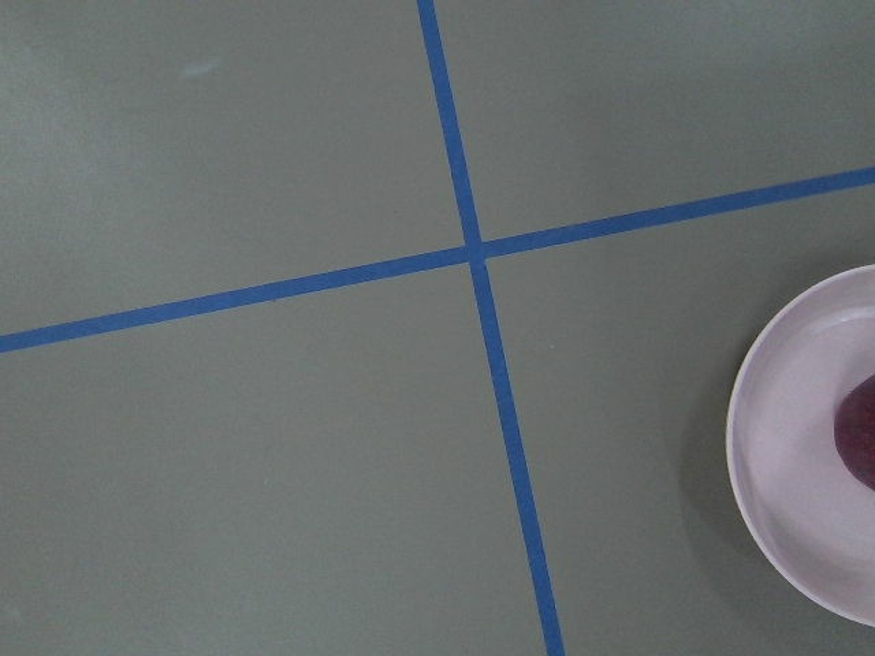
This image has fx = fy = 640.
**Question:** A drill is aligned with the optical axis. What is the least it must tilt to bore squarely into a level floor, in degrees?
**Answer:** 3°

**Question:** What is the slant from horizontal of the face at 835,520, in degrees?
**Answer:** 3°

